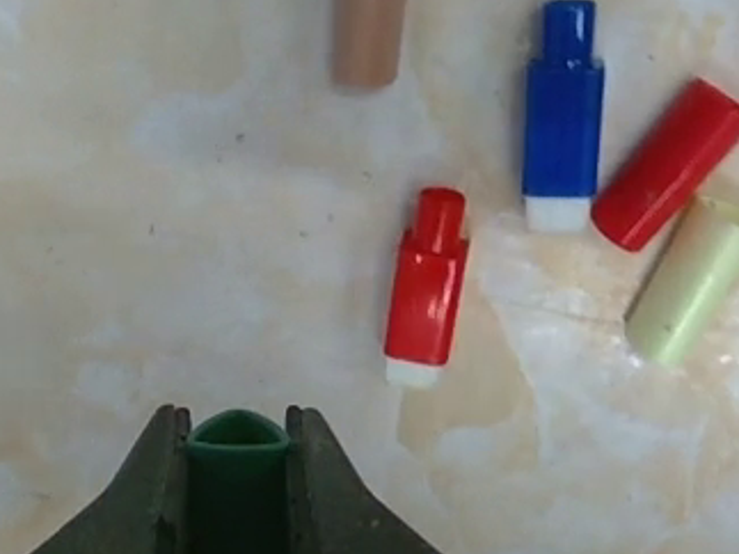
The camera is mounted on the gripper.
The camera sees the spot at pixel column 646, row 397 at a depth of 20.5 cm.
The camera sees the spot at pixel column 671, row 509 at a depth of 21.4 cm.
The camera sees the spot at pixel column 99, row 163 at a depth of 20.4 cm.
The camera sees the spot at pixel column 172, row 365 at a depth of 22.0 cm.
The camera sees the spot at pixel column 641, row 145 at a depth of 18.7 cm.
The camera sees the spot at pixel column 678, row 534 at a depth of 21.6 cm.
